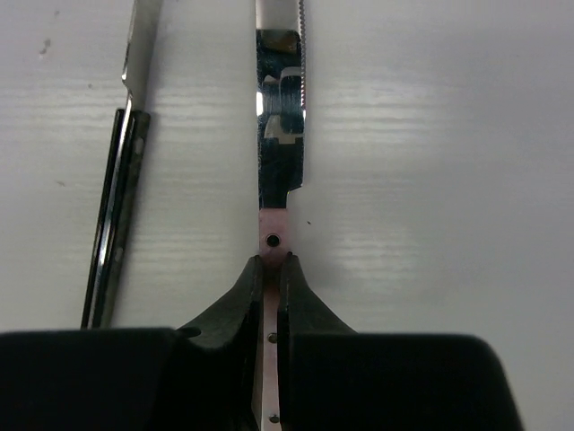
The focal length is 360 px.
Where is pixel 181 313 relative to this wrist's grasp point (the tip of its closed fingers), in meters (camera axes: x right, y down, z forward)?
(-0.044, 0.024, 0.012)

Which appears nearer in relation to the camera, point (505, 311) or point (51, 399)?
point (51, 399)

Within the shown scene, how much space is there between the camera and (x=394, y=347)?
0.033 metres

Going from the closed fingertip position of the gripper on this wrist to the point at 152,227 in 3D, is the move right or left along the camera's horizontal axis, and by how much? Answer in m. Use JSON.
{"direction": "left", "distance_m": 0.052}

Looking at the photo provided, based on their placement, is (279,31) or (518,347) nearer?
(279,31)

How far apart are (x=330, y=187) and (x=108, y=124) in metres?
0.090

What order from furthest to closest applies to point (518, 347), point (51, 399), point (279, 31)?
point (518, 347)
point (279, 31)
point (51, 399)

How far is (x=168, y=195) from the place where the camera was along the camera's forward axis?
145 millimetres

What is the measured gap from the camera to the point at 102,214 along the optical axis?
0.140 m

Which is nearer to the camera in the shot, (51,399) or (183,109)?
(51,399)

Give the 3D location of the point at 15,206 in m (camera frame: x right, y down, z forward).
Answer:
(-0.113, -0.005, 0.145)

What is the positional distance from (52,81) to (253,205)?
0.289 feet

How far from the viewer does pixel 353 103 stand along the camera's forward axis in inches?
5.33

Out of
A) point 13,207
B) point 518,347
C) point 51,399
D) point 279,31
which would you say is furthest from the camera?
point 518,347

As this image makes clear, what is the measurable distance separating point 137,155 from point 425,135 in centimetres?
11.3

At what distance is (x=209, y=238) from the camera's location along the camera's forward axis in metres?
0.151

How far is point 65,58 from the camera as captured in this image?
0.129 m

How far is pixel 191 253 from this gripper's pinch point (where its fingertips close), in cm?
3.7

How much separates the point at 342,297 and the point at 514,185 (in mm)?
87

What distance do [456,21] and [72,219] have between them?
6.66 inches

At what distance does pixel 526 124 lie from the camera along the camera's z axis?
139 mm

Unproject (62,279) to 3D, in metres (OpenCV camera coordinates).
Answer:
(-0.100, 0.027, 0.155)

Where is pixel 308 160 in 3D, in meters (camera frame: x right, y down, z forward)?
(0.008, -0.023, 0.141)

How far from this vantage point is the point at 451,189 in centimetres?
14.6

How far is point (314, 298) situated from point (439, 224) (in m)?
0.081

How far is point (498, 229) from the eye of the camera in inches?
5.99

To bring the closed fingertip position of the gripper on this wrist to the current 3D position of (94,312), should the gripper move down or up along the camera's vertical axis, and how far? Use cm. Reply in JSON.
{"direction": "down", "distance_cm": 2.1}
